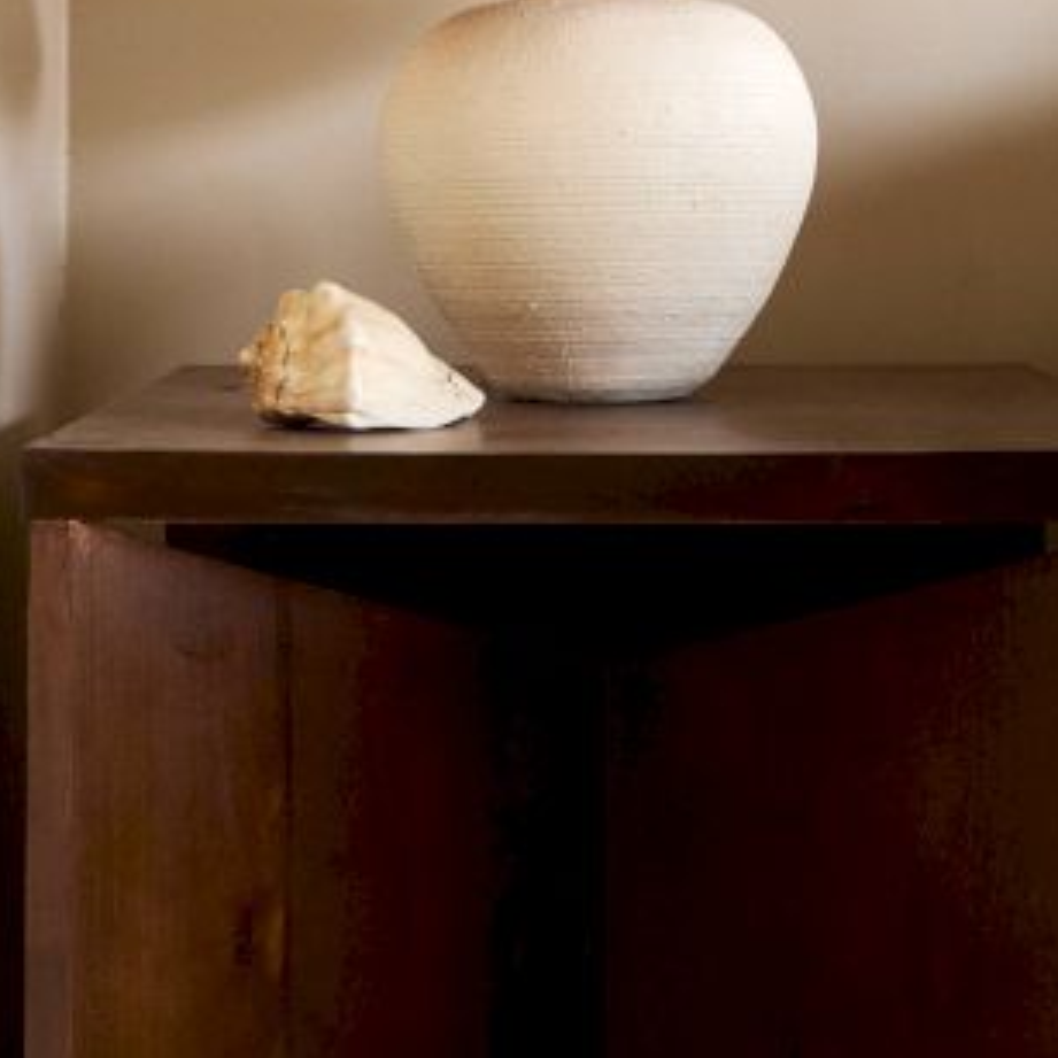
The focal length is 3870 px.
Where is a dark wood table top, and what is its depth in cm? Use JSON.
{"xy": [646, 460], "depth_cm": 213.4}
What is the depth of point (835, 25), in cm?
283.4
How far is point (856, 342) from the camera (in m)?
2.86
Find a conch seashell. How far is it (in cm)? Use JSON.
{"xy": [349, 367], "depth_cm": 221.6}
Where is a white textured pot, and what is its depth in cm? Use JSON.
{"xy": [601, 180], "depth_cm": 234.9}
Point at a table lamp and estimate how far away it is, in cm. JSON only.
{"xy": [597, 60], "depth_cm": 235.9}
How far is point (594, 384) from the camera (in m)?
2.40
